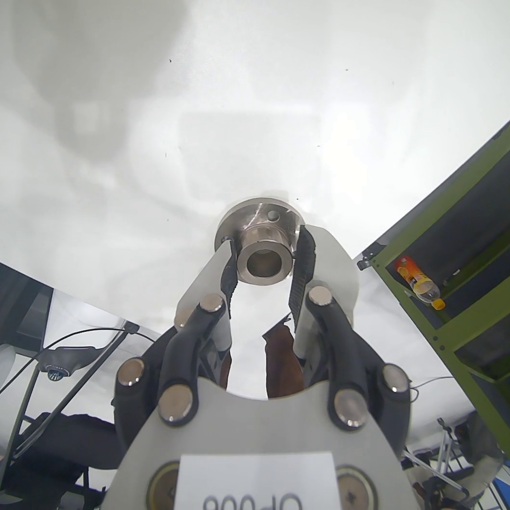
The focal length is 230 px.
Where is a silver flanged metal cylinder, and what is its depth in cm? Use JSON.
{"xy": [263, 227], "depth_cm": 12.4}
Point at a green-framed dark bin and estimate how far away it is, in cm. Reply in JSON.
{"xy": [497, 236], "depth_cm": 74.3}
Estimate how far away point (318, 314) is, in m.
0.079
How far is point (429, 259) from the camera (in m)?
0.774
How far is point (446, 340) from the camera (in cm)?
50.8
